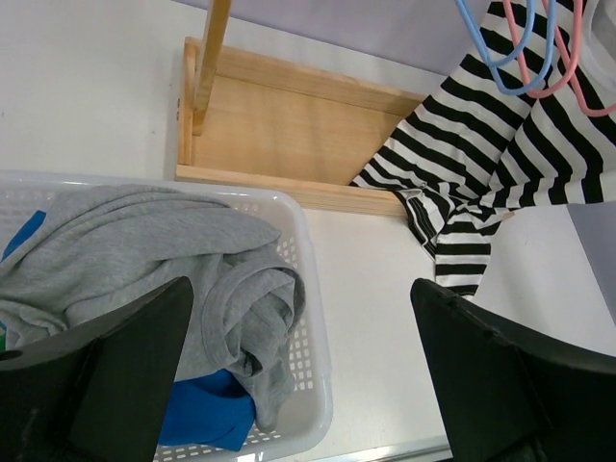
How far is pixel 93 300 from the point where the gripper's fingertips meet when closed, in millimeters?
182

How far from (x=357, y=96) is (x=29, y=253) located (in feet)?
1.844

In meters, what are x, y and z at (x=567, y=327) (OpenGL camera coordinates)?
(0.472, -0.171, -0.679)

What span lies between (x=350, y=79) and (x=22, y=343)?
583 mm

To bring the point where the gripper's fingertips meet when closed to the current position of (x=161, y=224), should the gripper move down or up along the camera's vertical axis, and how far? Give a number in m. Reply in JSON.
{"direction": "up", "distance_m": 0.027}

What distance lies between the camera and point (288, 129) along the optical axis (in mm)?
604

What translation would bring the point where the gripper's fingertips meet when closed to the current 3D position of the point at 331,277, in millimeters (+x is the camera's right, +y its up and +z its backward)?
(33, -42, -382)

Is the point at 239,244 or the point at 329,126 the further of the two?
the point at 329,126

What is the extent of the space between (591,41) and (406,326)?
0.442 meters

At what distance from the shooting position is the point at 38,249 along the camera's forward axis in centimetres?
26.2

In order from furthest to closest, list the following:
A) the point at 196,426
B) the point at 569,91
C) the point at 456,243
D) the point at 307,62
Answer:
the point at 307,62
the point at 456,243
the point at 569,91
the point at 196,426

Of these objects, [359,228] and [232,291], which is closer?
[232,291]

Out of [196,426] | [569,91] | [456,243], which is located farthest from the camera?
[456,243]

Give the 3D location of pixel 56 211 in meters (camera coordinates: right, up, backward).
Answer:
(-0.202, 0.019, -0.296)

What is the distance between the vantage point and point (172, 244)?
28.1 centimetres

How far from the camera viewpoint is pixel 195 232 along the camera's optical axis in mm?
300

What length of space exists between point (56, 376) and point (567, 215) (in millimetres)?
974

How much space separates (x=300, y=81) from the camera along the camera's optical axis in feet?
2.055

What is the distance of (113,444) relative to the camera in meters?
0.087

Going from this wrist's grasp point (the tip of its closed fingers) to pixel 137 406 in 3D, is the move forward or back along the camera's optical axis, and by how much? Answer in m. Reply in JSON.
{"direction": "back", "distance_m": 0.050}

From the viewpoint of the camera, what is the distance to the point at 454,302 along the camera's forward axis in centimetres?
11.0

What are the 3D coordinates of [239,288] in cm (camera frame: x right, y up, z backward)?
(-5.8, -4.4, -31.0)

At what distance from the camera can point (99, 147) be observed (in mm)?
479

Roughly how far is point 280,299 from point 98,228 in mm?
160

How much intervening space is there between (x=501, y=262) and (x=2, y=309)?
70.4 cm

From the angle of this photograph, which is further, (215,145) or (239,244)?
(215,145)

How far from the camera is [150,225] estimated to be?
0.283 m
